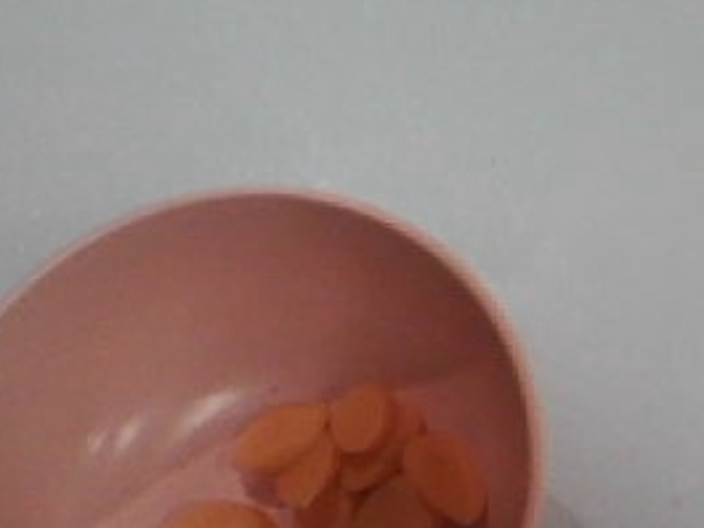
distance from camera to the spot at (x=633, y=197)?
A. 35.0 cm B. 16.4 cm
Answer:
A.
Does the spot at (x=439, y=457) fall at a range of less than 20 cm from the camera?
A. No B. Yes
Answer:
A.
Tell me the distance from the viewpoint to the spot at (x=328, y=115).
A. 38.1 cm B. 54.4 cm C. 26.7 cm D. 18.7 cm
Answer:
A.
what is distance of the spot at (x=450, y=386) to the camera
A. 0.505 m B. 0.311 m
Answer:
B.
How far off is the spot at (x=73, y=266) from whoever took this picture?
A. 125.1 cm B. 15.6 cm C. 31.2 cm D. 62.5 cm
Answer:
C.
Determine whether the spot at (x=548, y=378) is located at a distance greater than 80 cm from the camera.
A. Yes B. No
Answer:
B.
